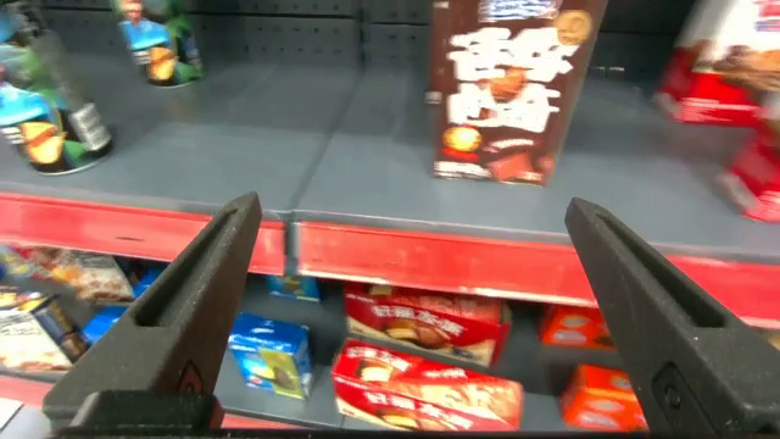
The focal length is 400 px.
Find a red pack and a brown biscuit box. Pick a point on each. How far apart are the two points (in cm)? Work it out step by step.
Red pack: pixel (451, 324), depth ≈ 59.9 cm
Brown biscuit box: pixel (521, 42), depth ≈ 24.9 cm
Difference in the image plane ≈ 27.3 cm
Depth difference = 59.9 - 24.9 = 35.0 cm
Total distance = √(difference in the image plane² + depth difference²) = √(27.3² + 35.0²) = 44.4 cm
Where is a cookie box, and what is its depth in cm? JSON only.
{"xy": [600, 403], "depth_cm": 52.2}
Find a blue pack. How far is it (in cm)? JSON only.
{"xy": [296, 287], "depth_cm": 71.2}
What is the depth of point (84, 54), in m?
0.56
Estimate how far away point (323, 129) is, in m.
0.39
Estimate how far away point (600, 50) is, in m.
0.46
